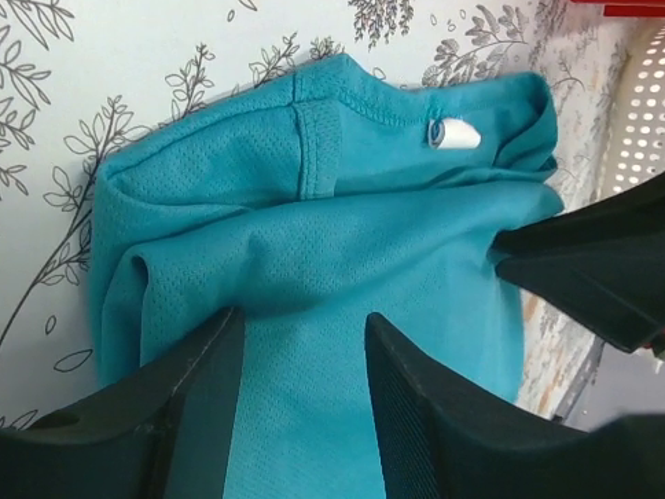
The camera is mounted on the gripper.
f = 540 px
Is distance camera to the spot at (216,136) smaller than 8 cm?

No.

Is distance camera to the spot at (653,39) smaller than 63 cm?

Yes.

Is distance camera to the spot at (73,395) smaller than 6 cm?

No.

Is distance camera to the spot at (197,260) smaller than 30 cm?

Yes.

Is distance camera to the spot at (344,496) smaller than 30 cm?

Yes.

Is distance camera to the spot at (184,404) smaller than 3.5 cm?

No.

